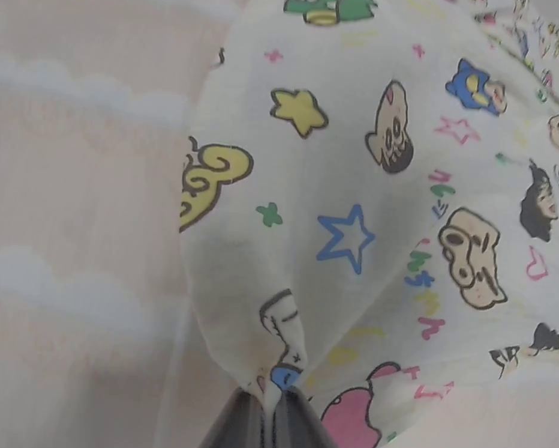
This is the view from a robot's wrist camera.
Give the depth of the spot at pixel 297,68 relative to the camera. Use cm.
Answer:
13.3cm.
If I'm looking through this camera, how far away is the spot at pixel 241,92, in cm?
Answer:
12.3cm.
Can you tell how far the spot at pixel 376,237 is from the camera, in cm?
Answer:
12.3cm.
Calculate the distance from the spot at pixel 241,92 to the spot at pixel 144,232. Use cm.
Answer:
6.9cm.
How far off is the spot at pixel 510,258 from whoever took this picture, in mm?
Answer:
141mm.
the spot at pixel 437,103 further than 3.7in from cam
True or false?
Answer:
True.
